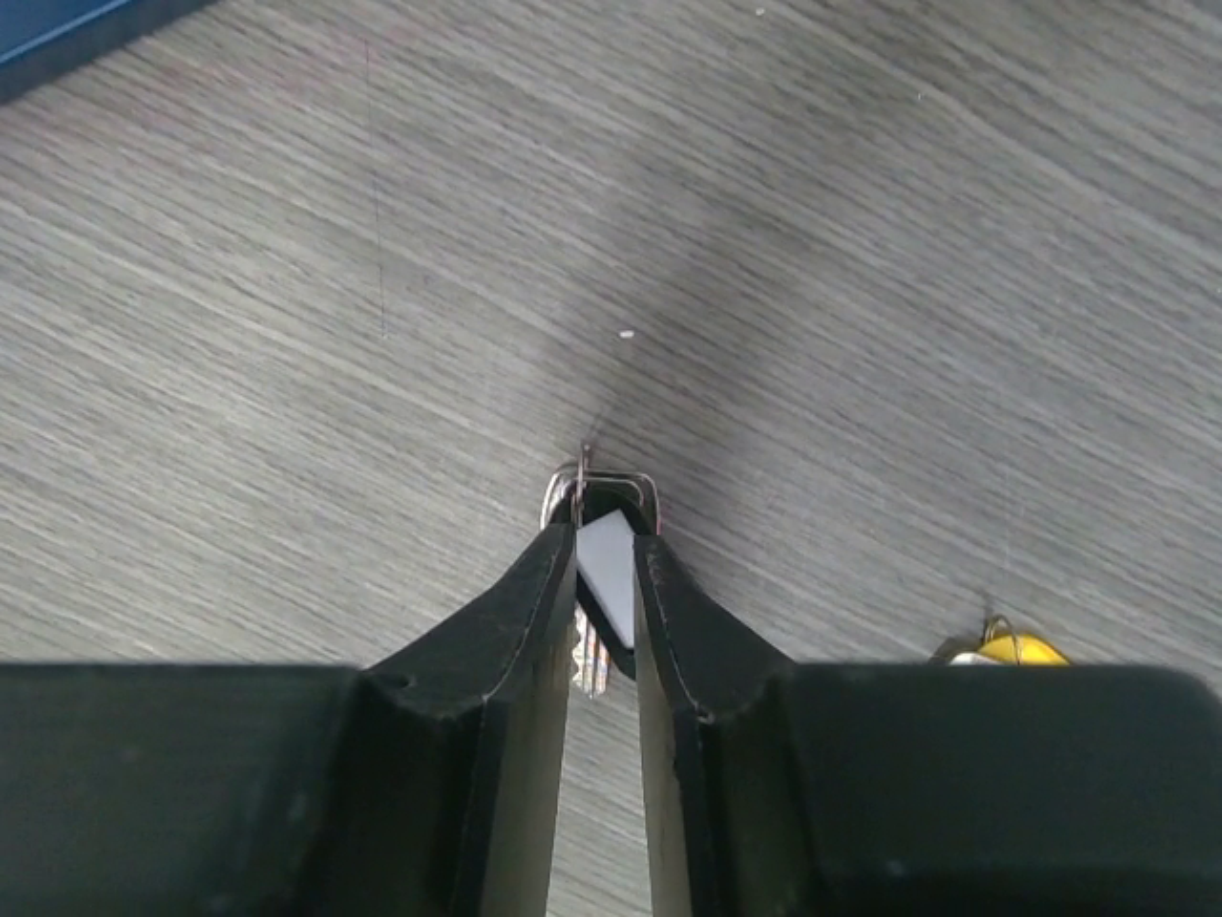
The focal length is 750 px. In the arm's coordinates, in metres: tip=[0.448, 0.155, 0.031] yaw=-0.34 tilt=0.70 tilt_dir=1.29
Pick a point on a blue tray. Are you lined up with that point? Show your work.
Blue tray: at (48, 37)
Spot straight below the gripper: (603, 534)
Offset right in the picture ≈ -0.102 m
Offset up in the picture ≈ 0.096 m
Picture right, in the arm's axes = (cos(yaw), sin(yaw)) = (cos(-0.34), sin(-0.34)) = (0.943, -0.333)
Picture up, in the arm's axes = (-sin(yaw), cos(yaw)) = (0.333, 0.943)
Move = offset right * picture right + offset up * picture up = -0.102 * (0.943, -0.333) + 0.096 * (0.333, 0.943) = (-0.064, 0.124) m
Target = tip + move = (0.448, 0.155) + (-0.064, 0.124) = (0.384, 0.279) m
Distance to move = sqrt((-0.064)^2 + 0.124^2) = 0.140 m
Lined up (within 0.02 m)? 0.140 >= 0.02, so no
